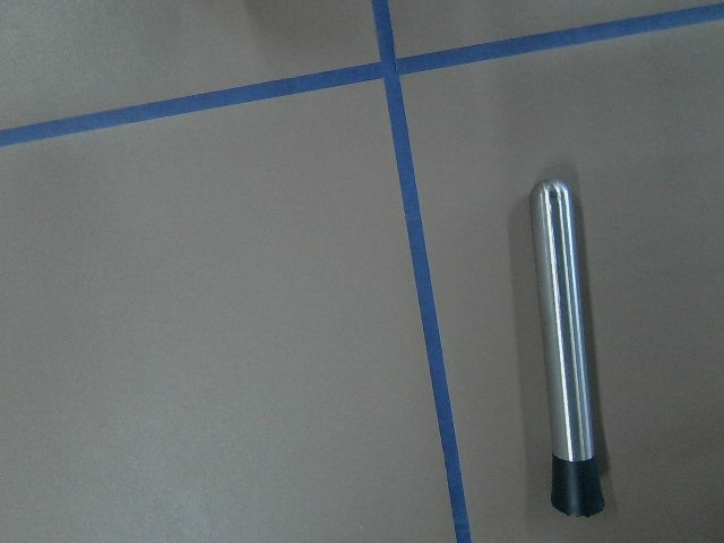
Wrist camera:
Depth of point (315, 95) from the viewer (mm)? No need to be exact. Return JSON.
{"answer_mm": 325}
Depth of point (279, 146) from the viewer (mm)? No need to be exact. Return JSON.
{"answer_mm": 329}
Depth of point (593, 17) from the viewer (mm)? No need to be exact. Return JSON.
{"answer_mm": 318}
Depth of point (261, 394) from the viewer (mm)? No need to be exact. Return JSON.
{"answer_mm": 349}
Depth of point (360, 49) from the viewer (mm)? No need to be exact. Return JSON.
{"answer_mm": 322}
Depth of point (404, 128) from the viewer (mm)? No need to be exact. Return JSON.
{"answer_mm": 327}
